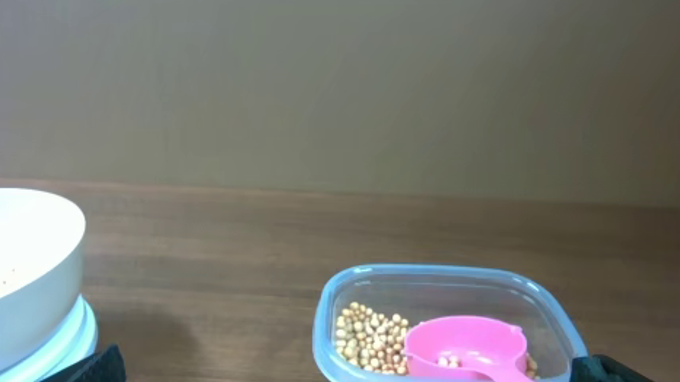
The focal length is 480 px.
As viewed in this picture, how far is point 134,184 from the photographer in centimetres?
63.1

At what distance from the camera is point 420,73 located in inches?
22.42

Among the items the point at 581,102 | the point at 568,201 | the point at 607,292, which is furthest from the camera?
the point at 568,201

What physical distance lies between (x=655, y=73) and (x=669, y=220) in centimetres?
18.9

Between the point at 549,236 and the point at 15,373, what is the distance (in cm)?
51.3

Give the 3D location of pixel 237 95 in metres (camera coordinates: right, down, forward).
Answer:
(-0.125, -0.117, 0.586)

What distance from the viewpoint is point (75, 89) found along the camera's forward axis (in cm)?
58.8

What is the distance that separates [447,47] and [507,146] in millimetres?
151

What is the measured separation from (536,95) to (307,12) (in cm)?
29.3

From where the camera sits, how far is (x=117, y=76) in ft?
1.90

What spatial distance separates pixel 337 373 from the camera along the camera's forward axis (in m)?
0.25

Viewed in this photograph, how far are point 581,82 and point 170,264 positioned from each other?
1.685ft

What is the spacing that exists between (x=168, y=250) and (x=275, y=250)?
108mm

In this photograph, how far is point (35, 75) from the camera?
0.58 m

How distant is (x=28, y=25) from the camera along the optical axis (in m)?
0.56

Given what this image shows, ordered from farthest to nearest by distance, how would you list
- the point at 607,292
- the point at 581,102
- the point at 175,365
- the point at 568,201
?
the point at 568,201, the point at 581,102, the point at 607,292, the point at 175,365

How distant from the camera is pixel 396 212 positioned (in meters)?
0.58

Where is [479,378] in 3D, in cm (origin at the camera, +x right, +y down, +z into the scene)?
(7.5, 10.1, 24.9)

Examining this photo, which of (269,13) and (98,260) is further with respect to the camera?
(269,13)

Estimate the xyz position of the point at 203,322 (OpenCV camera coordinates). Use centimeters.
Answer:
(-11.1, 10.8, 38.6)

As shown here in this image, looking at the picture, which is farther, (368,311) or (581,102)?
(581,102)

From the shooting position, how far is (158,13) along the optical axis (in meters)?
0.55

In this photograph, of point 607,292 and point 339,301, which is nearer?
point 339,301
